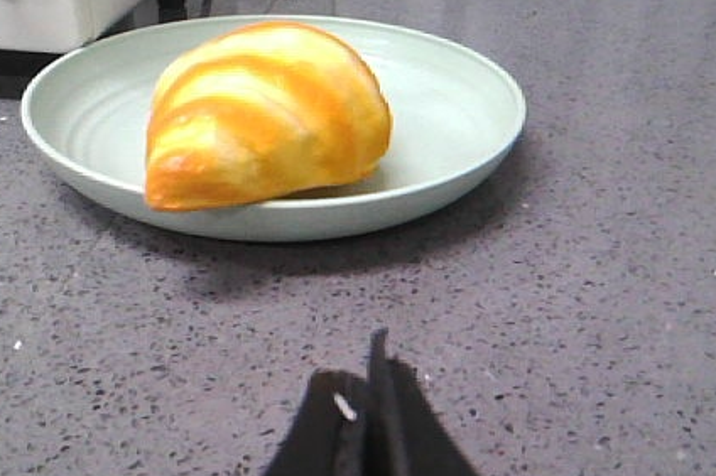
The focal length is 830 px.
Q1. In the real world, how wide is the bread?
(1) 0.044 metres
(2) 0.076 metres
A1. 2

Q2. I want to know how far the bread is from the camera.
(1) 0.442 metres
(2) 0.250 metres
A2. 2

